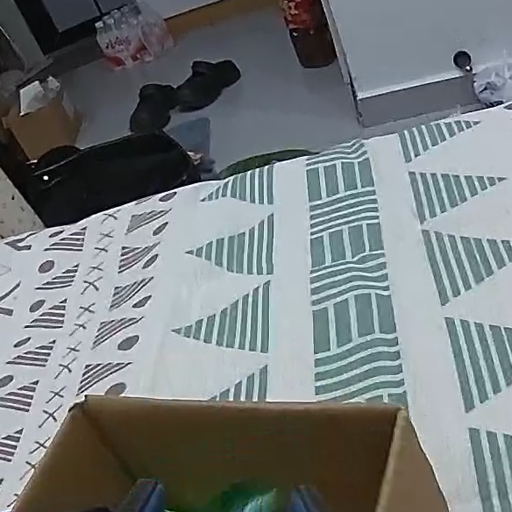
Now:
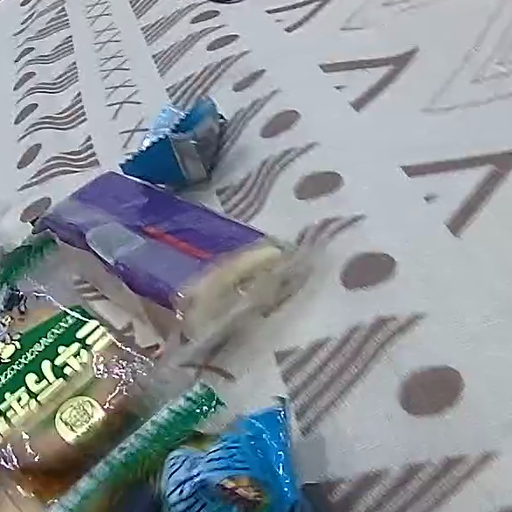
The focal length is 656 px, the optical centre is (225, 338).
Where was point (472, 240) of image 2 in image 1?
out of view
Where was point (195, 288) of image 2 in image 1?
out of view
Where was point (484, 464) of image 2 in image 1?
out of view
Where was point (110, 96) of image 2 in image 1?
out of view
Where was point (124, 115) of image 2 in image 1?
out of view
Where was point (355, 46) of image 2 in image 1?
out of view
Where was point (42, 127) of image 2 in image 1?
out of view
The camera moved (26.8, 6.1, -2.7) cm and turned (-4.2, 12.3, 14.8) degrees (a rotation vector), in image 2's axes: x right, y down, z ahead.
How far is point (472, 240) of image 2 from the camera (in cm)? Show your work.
In image 1: out of view, so can't triangulate
Estimated depth ≈ 19.6 cm
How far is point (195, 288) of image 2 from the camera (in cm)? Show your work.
In image 1: out of view, so can't triangulate
Estimated depth ≈ 19.8 cm
